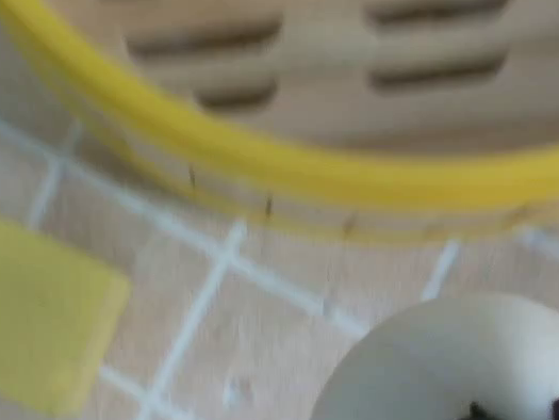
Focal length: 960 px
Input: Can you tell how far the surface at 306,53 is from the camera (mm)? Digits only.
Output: 225
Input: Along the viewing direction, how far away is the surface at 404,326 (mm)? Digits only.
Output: 124
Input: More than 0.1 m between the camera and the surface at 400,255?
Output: yes
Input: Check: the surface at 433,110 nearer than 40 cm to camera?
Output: yes
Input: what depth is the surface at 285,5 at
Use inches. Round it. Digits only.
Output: 9
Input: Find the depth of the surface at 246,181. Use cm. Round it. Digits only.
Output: 20
